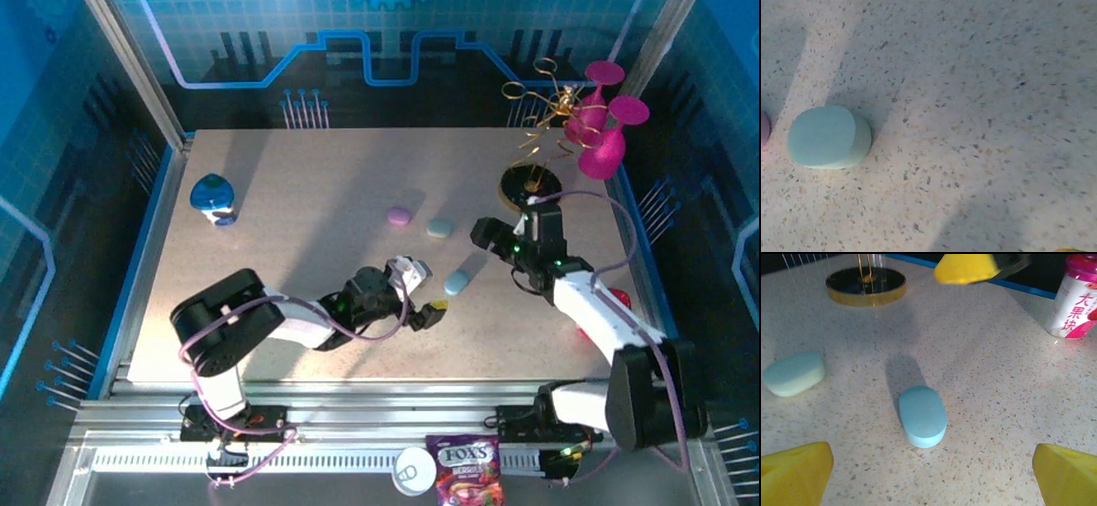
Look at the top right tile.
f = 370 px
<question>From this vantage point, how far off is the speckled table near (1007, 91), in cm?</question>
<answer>About 21.8 centimetres.</answer>
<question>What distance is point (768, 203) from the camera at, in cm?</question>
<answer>About 27.4 centimetres.</answer>
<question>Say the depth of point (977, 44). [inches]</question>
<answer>About 9.2 inches.</answer>
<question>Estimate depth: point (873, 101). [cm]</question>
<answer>About 25.6 centimetres.</answer>
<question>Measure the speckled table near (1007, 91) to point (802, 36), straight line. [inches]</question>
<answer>About 7.2 inches.</answer>
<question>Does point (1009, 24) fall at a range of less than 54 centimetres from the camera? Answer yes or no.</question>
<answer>Yes.</answer>
